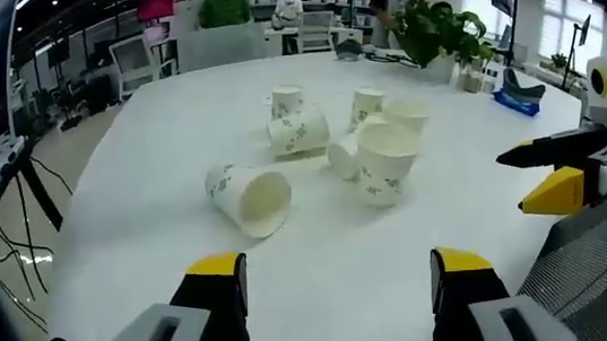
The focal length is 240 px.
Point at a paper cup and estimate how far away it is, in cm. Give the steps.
Location: (302, 131)
Opposite edges: (269, 137), (326, 125)
Span in pixels = sqrt((326 - 269)**2 + (137 - 125)**2) = 58 px
True span ~ 8.7 cm
Distance from the camera = focal length * true span / span in pixels = 240 * 8.7 / 58 = 36.0 cm
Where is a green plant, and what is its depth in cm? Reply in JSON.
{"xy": [427, 31], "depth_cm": 67.2}
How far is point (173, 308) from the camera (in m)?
0.05
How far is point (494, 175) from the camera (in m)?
0.33
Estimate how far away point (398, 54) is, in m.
1.22
